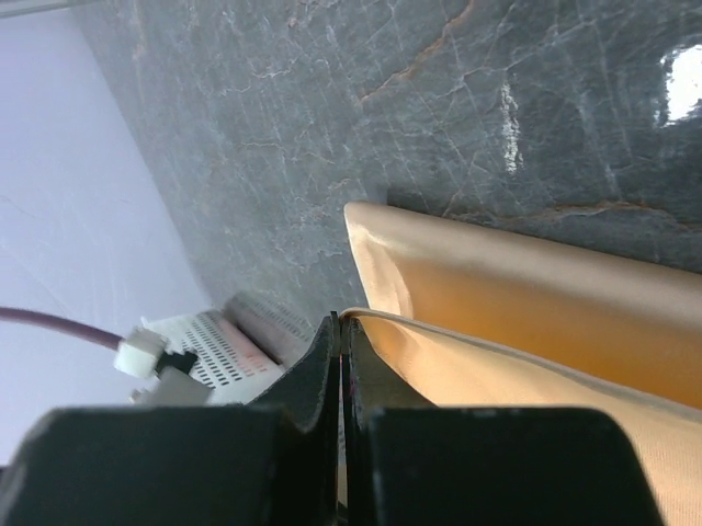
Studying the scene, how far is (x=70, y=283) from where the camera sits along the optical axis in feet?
2.20

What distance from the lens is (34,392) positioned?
682 millimetres

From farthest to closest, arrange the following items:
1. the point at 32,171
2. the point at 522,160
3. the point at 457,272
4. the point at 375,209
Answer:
the point at 32,171 → the point at 375,209 → the point at 457,272 → the point at 522,160

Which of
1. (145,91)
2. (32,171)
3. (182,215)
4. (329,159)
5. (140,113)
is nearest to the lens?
(329,159)

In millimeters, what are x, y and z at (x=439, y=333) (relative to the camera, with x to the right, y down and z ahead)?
(33, 25, 157)

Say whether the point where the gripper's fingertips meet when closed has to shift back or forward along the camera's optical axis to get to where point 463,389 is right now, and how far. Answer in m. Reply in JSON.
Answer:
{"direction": "forward", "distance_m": 0.019}

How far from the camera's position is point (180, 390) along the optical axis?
0.19m

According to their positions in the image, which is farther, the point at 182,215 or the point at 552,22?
the point at 182,215

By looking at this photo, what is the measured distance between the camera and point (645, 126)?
0.08 meters

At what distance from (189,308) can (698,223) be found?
0.80 m

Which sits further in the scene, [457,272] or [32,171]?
[32,171]

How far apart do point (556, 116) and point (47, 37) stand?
2.376 ft

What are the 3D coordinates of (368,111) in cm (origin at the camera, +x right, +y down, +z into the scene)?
(0.7, -5.4, 15.0)

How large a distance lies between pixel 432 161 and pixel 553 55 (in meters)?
0.05

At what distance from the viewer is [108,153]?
2.149 feet

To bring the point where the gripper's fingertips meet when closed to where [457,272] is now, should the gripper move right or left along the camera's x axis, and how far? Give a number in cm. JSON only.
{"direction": "right", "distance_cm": 3.6}

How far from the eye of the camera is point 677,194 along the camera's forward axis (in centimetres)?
8.4

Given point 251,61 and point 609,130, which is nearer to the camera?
point 609,130

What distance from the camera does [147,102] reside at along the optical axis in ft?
1.40

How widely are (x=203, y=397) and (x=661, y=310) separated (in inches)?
7.04

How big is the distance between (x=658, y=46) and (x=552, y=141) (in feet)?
0.09

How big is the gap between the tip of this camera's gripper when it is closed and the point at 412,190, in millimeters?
53

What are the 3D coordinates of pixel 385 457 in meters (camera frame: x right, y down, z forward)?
(0.003, 0.014, 0.032)

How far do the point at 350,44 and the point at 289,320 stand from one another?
264 mm

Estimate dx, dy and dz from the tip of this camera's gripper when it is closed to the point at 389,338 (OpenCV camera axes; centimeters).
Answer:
(1.9, 1.0, 2.7)

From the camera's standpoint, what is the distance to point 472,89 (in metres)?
0.11

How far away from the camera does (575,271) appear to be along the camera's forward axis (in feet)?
0.35
